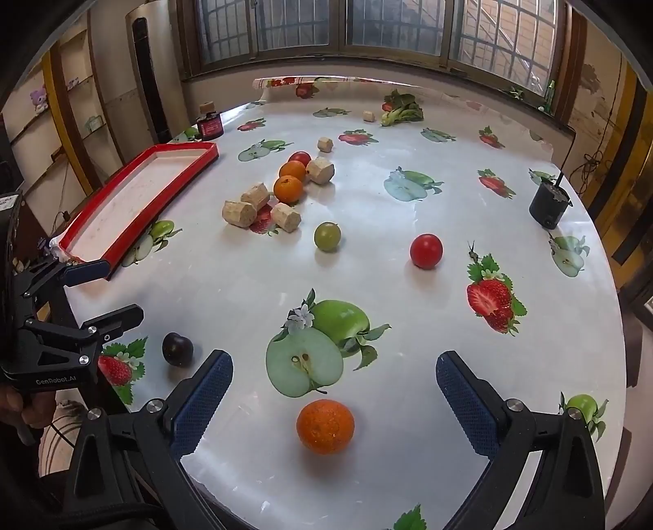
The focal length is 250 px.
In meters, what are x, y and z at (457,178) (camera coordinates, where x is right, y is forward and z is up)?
(0.199, 0.344, 0.164)

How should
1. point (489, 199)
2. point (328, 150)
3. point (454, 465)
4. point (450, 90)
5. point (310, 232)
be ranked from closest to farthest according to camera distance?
point (454, 465), point (310, 232), point (489, 199), point (328, 150), point (450, 90)

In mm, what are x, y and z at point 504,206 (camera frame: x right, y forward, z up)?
(262, 308, 114)

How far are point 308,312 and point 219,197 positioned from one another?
0.728ft

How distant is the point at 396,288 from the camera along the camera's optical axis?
222 millimetres

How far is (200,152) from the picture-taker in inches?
15.21

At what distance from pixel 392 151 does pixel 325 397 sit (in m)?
0.395

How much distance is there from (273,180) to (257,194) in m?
0.071

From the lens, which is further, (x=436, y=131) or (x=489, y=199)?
(x=436, y=131)

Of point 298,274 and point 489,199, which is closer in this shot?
point 298,274

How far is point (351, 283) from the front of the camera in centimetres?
22.6

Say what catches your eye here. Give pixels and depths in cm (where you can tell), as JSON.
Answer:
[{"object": "red jar", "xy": [210, 121], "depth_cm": 42.6}, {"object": "lone orange", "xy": [325, 426], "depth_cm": 12.9}, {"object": "dark plum", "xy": [177, 349], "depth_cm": 16.3}, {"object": "green fruit", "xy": [327, 236], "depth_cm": 23.4}, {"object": "black cup", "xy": [549, 208]}, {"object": "red tomato", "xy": [426, 251], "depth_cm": 21.8}]

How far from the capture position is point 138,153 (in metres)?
1.529

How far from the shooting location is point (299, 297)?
21.7 centimetres

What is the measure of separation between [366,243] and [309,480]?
0.219m

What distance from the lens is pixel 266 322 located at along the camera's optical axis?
20.2 centimetres

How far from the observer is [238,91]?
136.8 cm

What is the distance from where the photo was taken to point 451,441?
0.142 metres
